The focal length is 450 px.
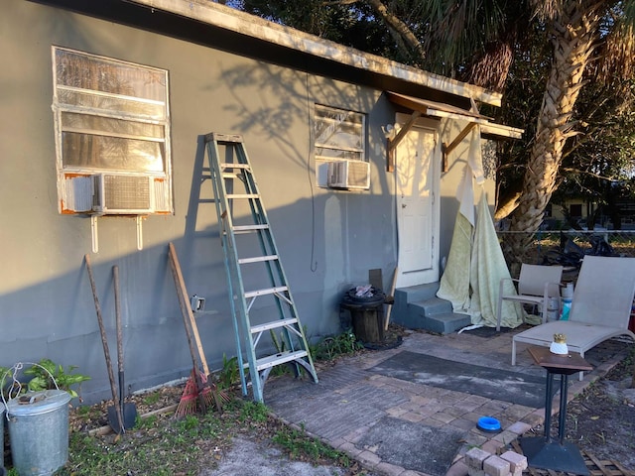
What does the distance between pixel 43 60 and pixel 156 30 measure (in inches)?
39.9

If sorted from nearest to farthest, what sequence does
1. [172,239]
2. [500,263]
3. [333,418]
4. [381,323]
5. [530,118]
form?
1. [333,418]
2. [172,239]
3. [381,323]
4. [500,263]
5. [530,118]

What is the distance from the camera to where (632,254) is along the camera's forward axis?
9.59 metres

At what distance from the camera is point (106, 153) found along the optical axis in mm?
3834

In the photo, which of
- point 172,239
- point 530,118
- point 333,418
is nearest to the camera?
point 333,418

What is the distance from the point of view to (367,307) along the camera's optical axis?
5.22m

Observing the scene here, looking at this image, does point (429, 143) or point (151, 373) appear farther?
point (429, 143)

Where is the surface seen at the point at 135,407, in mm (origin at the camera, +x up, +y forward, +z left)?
(-1325, 3504, 1426)

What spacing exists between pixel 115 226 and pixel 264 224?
138 centimetres

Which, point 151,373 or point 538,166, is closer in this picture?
point 151,373

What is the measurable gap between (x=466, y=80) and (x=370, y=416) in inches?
255

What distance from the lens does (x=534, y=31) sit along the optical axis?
782cm

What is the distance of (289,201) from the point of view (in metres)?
5.11

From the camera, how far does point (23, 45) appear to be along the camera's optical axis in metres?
3.34

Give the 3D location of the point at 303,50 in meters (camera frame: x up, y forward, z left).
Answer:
(1.91, 4.55, 0.15)

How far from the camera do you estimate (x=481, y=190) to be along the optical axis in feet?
23.0

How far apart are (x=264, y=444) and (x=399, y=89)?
195 inches

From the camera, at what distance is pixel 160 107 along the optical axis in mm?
4121

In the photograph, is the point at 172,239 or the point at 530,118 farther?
the point at 530,118

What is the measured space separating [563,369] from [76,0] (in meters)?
4.43

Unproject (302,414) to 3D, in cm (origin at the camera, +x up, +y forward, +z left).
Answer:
(-141, 359, 12)

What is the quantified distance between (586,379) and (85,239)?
183 inches

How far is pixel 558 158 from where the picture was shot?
7.40 meters
